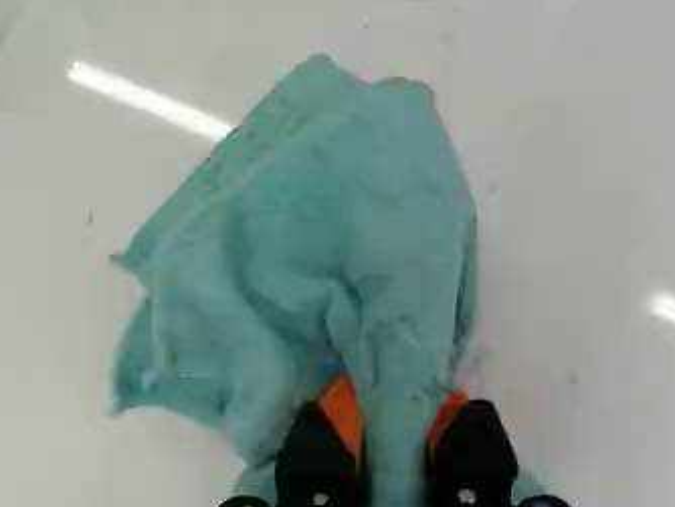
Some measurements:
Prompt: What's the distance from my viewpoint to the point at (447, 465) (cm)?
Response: approx. 10.9 centimeters

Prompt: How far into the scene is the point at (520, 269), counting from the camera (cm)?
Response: approx. 21.4 centimeters

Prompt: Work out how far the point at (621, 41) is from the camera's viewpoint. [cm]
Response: approx. 24.7 centimeters

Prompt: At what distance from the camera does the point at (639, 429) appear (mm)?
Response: approx. 185 millimeters

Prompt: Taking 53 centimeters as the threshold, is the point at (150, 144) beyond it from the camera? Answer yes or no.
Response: no

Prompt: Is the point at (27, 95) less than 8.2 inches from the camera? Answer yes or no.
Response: no

